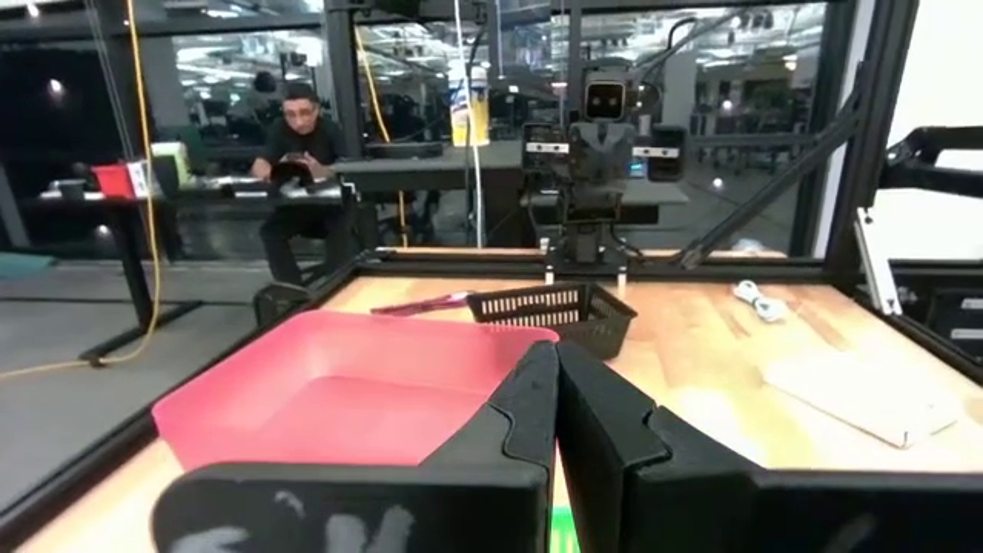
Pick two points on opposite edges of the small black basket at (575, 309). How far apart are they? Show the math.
Actual size ≈ 15.1 cm
Edge pixels: (500, 292), (628, 330)
Apparent size = √((628 − 500)² + (330 − 292)²) = 134 px
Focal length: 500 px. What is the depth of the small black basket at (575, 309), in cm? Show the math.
Distance from the camera = focal length × actual size ÷ apparent size = 500 × 15.1 ÷ 134 = 56.3 cm
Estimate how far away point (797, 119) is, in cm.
323.2
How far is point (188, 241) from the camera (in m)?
3.56
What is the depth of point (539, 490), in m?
0.04
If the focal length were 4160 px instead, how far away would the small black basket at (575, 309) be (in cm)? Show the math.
Distance from the camera = focal length × actual size ÷ apparent size = 4160 × 15.1 ÷ 134 = 468.8 cm
